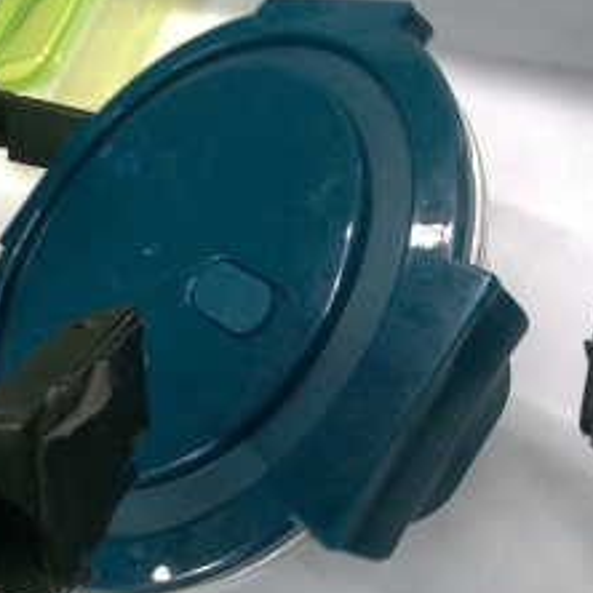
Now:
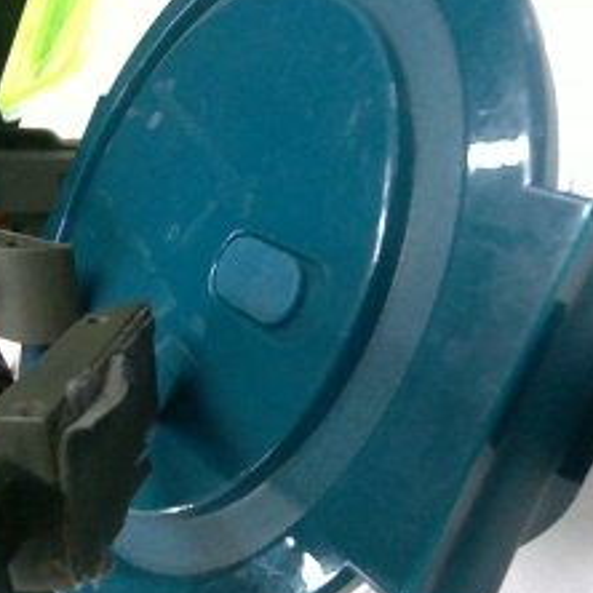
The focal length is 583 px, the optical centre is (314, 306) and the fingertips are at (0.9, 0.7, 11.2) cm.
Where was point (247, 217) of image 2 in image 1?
[227, 247]
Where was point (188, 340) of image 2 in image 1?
[162, 339]
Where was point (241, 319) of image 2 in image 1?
[215, 327]
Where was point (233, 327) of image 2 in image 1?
[206, 332]
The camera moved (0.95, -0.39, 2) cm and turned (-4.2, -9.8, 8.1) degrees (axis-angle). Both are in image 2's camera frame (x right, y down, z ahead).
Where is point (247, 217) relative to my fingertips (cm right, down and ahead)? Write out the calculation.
In image 1: (227, 247)
Lens distortion: small
Corrected for the turn = (227, 247) rotated by (4.2, 9.8, -8.1) degrees = (316, 210)
Shift in x = 316 - 247 = 69 px
Pixels from centre = 316 - 314 = 2 px
Depth = (focal length * move right - pixels from centre * move ahead) / shift = (583 * 0.95 - 2 * 2) / 69 = (553.85 - 4) / 69 = 549.85 / 69 = 8.0 cm
Right of the camera = (x - centre x) * depth / focal length = (247 - 314) * 8.0 / 583 = -0.9 cm
Down from the camera = (y - centre y) * depth / focal length = (217 - 306) * 8.0 / 583 = -1.2 cm
From the fingertips = (right, down, depth) - fingertips = (-0.9, -1.2, 8.0) - (0.9, 0.7, 11.2) = (-1.8, -1.9, -3.2) cm
Between the fingers? no
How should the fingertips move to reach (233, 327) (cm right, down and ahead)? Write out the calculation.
In image 1: (206, 332)
Lens distortion: small
Corrected for the turn = (206, 332) rotated by (4.2, 9.8, -8.1) degrees = (308, 297)
Shift in x = 308 - 233 = 75 px
Pixels from centre = 308 - 314 = -6 px
Depth = (focal length * move right - pixels from centre * move ahead) / shift = (583 * 0.95 - (-6) * 2) / 75 = (553.85 - (-12)) / 75 = 565.85 / 75 = 7.5 cm
Right of the camera = (x - centre x) * depth / focal length = (233 - 314) * 7.5 / 583 = -1.0 cm
Down from the camera = (y - centre y) * depth / focal length = (327 - 306) * 7.5 / 583 = 0.3 cm
From the fingertips = (right, down, depth) - fingertips = (-1.0, 0.3, 7.5) - (0.9, 0.7, 11.2) = (-1.9, -0.4, -3.7) cm
Between the fingers? maybe
